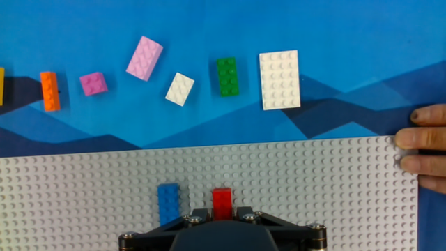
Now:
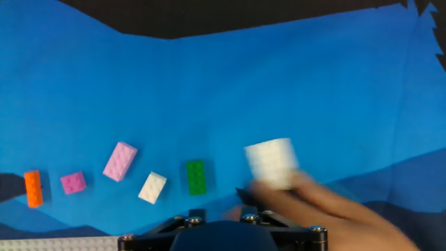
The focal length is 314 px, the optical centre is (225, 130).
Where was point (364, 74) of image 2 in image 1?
out of view
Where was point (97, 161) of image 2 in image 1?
[119, 61]
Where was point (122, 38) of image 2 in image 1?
out of view
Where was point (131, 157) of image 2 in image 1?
[156, 56]
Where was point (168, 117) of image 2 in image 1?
[195, 9]
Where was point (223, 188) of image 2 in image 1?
[257, 90]
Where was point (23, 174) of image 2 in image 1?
[39, 76]
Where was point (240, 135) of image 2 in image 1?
[276, 29]
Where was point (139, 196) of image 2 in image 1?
[166, 97]
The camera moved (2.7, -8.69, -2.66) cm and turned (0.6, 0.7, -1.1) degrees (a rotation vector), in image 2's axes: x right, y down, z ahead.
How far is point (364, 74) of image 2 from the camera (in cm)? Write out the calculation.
Match in image 1: out of view, so can't triangulate
Depth: about 29.2 cm
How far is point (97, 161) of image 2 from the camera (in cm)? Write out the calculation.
Match in image 1: (119, 61)
Lens distortion: small
Without the rotation = (119, 61) rotated by (-0.6, -0.7, 1.1) degrees = (116, 62)
Shift in y = 62 - 161 = -99 px
Pixels from centre = 62 - 130 = -68 px
Depth = (focal length * move down - pixels from centre * move ahead) / shift = (314 * (-8.69) - (-68) * (-2.66)) / (-99) = (-2728.66 - 180.88) / (-99) = -2909.54 / (-99) = 29.4 cm
